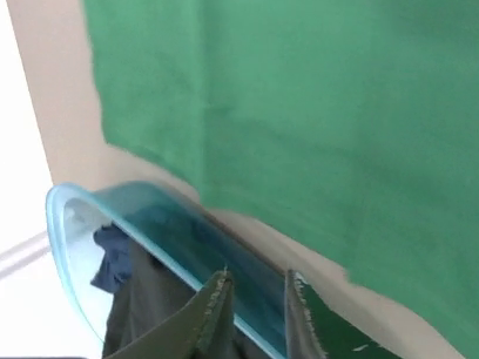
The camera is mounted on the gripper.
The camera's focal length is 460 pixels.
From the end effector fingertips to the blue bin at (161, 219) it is 8.6 inches.
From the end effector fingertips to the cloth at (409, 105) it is 4.8 inches.
